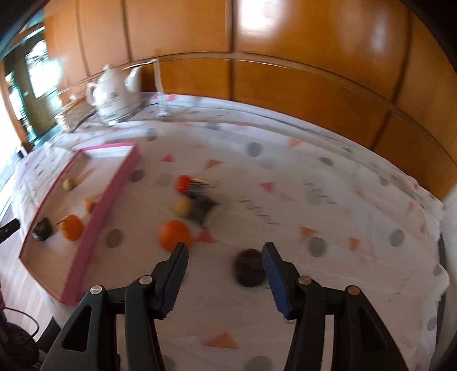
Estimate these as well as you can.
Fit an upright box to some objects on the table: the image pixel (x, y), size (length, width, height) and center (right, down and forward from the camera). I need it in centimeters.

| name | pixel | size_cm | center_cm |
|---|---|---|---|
| red tomato | [182, 183] | [2.4, 2.2, 2.1] | [-6.6, 0.2, 25.3] |

